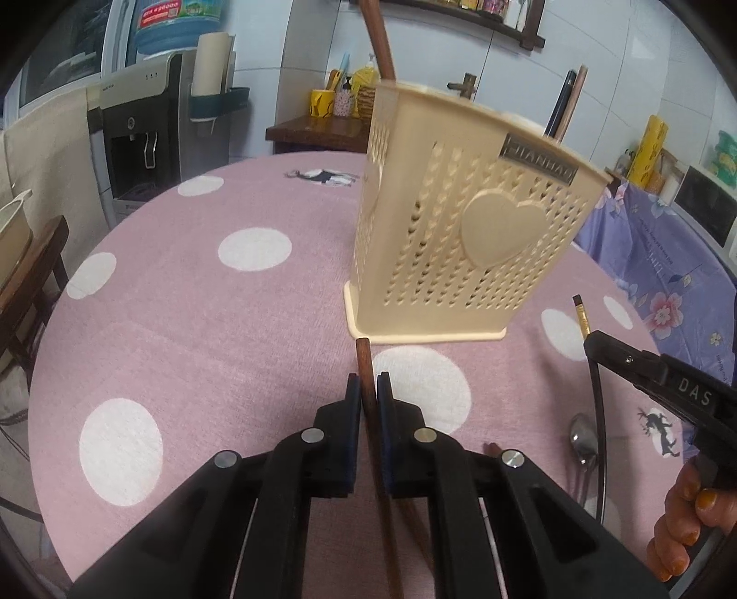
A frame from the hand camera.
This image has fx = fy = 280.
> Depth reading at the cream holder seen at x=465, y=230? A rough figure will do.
13 cm
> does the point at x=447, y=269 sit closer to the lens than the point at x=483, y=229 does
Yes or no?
no
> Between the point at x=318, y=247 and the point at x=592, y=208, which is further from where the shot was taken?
the point at x=318, y=247
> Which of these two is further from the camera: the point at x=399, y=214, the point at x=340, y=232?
the point at x=340, y=232
